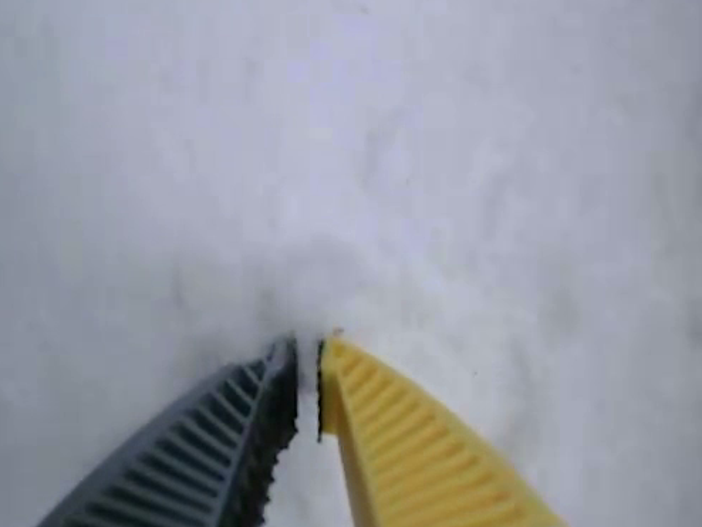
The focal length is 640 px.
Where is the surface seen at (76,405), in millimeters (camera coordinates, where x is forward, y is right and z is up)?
(134, -57, -29)

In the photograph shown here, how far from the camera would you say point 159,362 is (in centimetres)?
13.3

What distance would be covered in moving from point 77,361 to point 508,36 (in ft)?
0.35

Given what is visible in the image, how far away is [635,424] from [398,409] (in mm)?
60

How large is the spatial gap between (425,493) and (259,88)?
78 millimetres

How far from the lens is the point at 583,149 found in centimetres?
12.8

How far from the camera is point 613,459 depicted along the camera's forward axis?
13.7 cm

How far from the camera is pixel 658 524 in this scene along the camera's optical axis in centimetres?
13.8

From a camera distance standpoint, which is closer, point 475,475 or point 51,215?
point 475,475

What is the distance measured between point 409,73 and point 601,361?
0.07 m

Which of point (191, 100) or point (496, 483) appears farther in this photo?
point (191, 100)

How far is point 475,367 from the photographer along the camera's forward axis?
0.447ft

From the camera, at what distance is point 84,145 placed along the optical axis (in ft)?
0.41

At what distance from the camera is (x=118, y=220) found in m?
0.13

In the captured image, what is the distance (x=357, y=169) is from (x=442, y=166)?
0.055 ft

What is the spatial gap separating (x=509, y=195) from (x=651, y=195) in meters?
0.03

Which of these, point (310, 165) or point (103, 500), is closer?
point (103, 500)

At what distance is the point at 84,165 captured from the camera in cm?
12.5

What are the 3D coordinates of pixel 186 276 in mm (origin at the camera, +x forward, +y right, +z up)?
(130, -33, -3)

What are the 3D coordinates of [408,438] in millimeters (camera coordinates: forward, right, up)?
(99, 9, -26)

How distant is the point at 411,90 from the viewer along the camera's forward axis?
12.4cm
